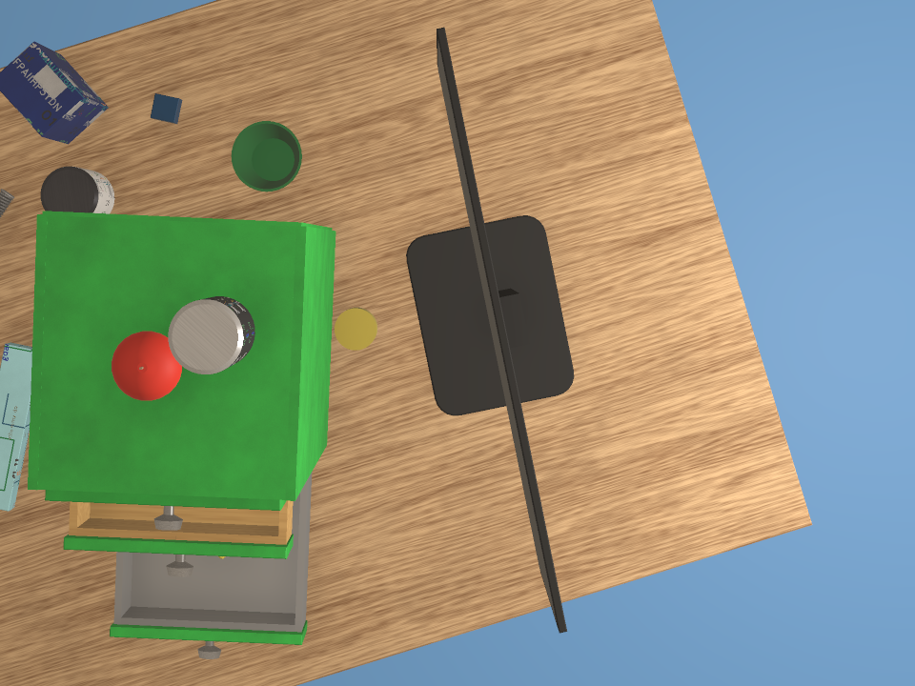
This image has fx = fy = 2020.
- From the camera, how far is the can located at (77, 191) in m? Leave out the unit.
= 2.30
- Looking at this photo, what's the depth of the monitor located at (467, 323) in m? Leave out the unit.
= 2.42
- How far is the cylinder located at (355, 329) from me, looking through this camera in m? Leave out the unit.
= 2.39
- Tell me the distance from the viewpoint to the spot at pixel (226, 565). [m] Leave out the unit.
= 2.43
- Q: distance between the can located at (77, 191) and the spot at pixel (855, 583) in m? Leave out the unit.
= 1.55
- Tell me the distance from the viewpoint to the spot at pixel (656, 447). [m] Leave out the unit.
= 2.44
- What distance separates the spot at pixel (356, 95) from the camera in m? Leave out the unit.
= 2.41
